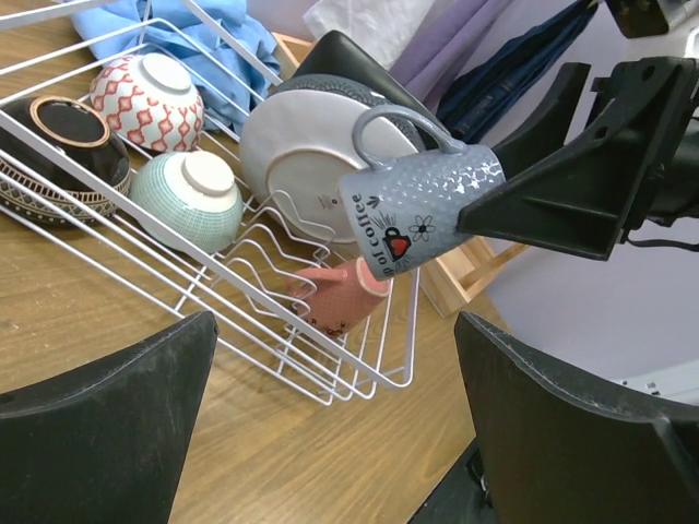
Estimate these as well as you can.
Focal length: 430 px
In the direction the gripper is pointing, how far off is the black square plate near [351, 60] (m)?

Around 0.371 meters

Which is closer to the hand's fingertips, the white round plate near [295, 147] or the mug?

The mug

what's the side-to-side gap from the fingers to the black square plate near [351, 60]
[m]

0.005 meters right

